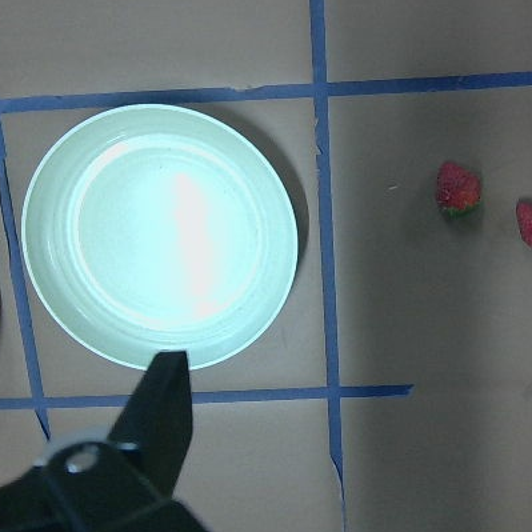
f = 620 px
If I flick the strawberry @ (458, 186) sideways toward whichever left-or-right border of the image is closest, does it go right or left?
right
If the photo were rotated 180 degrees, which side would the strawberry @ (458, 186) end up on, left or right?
left
